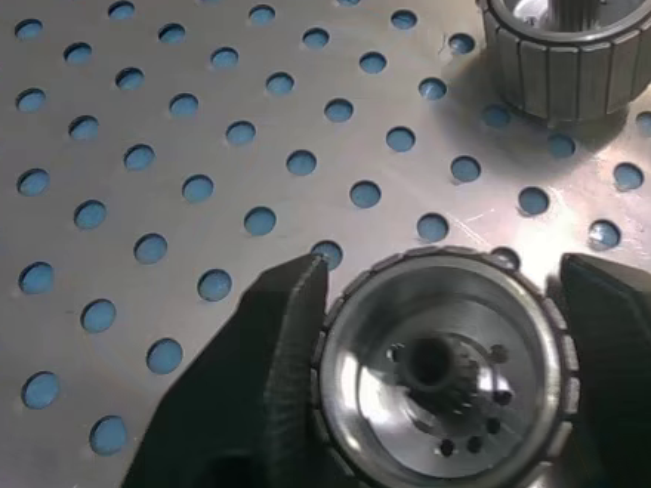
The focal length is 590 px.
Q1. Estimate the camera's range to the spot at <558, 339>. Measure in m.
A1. 0.085

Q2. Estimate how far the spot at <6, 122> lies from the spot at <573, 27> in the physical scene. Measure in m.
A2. 0.124

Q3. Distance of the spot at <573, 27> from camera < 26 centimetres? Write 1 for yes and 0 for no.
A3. 1

